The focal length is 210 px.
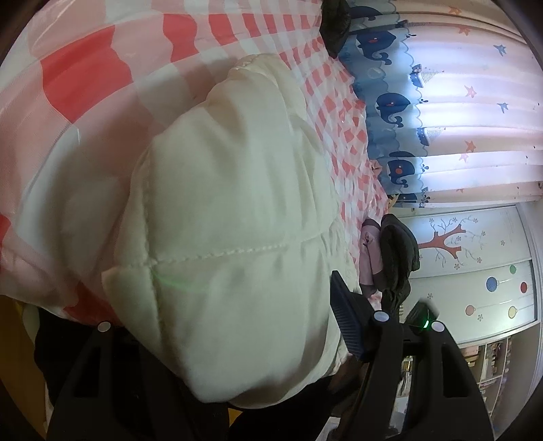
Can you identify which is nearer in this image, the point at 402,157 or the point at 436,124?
the point at 436,124

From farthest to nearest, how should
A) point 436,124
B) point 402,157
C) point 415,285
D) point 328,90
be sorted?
1. point 415,285
2. point 402,157
3. point 436,124
4. point 328,90

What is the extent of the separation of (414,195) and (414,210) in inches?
13.20

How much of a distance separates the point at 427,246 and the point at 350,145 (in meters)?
1.46

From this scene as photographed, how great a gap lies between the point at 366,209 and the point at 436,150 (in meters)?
0.78

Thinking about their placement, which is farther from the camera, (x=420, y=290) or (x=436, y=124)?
(x=420, y=290)

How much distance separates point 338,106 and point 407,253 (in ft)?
2.08

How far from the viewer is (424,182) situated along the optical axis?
50.88 inches

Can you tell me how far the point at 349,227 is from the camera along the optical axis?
649 millimetres

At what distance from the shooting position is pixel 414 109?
88.7 cm

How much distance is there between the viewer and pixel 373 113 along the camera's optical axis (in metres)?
1.03

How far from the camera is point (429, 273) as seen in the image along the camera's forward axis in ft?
4.65

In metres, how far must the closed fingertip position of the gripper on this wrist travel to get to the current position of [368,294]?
0.80

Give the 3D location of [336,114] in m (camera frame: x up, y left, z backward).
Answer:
(0.397, -0.247, -0.675)

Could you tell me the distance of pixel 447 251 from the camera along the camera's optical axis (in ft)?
4.54

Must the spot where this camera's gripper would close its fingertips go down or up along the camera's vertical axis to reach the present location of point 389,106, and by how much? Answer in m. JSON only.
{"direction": "up", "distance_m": 0.709}

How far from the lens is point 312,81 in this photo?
51.5cm

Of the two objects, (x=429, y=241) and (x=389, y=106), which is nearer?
(x=389, y=106)

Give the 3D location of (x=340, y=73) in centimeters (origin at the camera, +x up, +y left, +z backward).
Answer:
(68.2, -32.4, -74.2)

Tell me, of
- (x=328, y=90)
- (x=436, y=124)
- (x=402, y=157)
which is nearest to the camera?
(x=328, y=90)

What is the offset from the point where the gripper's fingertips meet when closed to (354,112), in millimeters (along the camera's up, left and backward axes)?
(546, -395, -693)

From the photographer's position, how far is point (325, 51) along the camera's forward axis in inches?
23.38

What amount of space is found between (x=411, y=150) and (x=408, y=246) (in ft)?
2.69

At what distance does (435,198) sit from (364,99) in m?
1.07

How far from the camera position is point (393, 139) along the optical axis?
1126mm

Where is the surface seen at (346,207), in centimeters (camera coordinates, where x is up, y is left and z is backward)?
(4.5, -24.8, -64.6)
